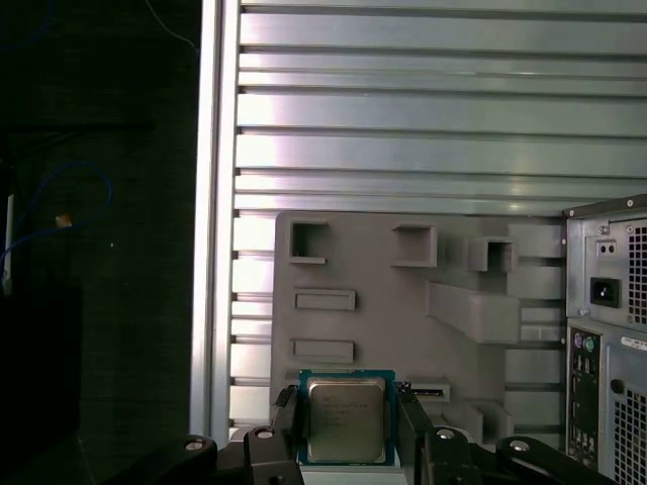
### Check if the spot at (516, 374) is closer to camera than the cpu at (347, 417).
no

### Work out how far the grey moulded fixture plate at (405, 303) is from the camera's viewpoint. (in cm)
37.1 centimetres from the camera.

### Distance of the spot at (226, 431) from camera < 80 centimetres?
yes

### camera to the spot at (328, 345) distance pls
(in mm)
364 millimetres or so.

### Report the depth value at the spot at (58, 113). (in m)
It's about 1.243 metres away.

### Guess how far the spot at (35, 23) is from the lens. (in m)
It's roughly 1.255 metres from the lens.

